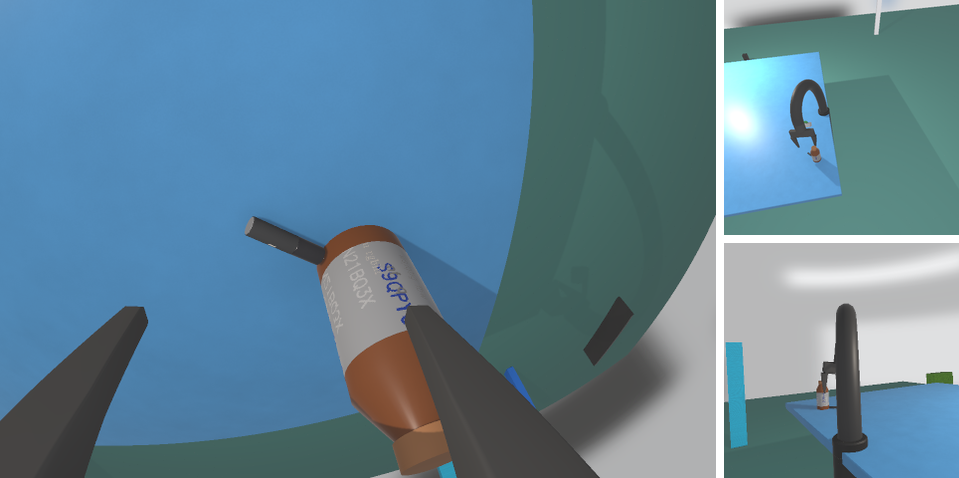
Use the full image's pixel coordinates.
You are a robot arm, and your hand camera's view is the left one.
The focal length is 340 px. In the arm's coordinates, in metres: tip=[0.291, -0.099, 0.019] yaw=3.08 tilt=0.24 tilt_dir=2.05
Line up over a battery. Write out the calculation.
Battery: at (284, 240)
Spot straight below the gripper: (262, 214)
Gap right in the picture ≈ 0.010 m
Gap up in the picture ≈ -0.010 m
Picture right, in the arm's axes = (cos(yaw), sin(yaw)) = (cos(3.08), sin(3.08)) = (-0.998, 0.062)
Picture up, in the arm's axes = (-sin(yaw), cos(yaw)) = (-0.062, -0.998)
Move = gap right · picture right + gap up · picture up = 0.010 · (-0.998, 0.062) + (-0.010) · (-0.062, -0.998) = (-0.009, 0.011) m
New position = tip + move = (0.291, -0.099) + (-0.009, 0.011) = (0.282, -0.088) m
Length of the move = √((-0.009)² + 0.011²) = 0.014 m
Lined up before moving (within 0.02 m)? 0.014 < 0.02, so yes
